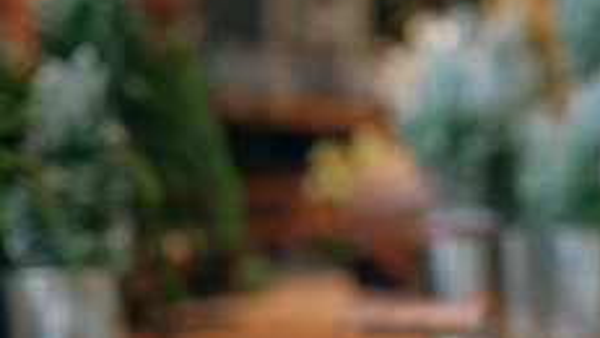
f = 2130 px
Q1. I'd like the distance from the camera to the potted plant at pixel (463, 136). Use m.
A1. 2.260 metres.

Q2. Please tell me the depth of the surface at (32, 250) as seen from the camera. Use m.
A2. 1.812 metres.

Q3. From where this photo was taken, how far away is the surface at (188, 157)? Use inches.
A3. 80.6 inches.

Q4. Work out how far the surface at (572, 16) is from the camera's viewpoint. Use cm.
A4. 234.1 centimetres.

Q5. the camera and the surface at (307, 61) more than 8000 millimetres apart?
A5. No.

